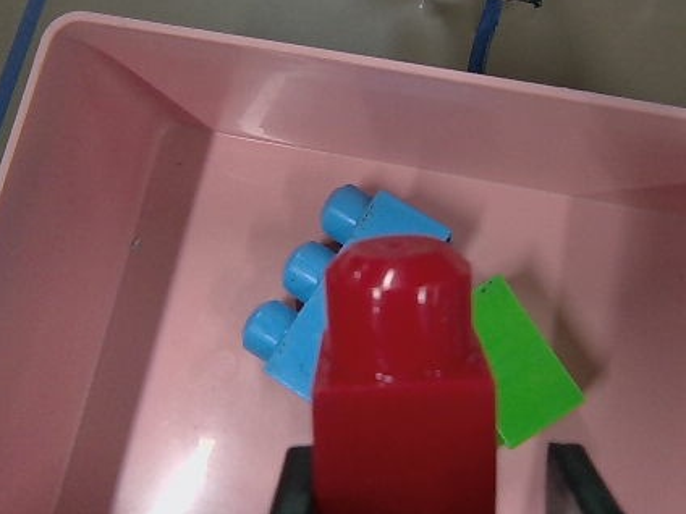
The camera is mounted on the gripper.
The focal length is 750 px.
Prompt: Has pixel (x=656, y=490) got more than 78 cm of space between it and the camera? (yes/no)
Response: No.

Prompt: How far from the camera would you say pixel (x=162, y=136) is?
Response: ~38.4 cm.

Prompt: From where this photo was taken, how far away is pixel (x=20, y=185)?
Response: ~29.1 cm.

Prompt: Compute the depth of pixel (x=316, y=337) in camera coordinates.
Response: ~32.2 cm.

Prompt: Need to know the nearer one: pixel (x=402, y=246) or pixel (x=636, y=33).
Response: Pixel (x=402, y=246).

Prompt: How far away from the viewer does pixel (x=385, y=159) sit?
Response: ~36.3 cm.

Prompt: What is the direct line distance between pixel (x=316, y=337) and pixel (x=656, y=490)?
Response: ~16.3 cm.

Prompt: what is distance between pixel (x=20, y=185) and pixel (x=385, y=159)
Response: ~16.2 cm.

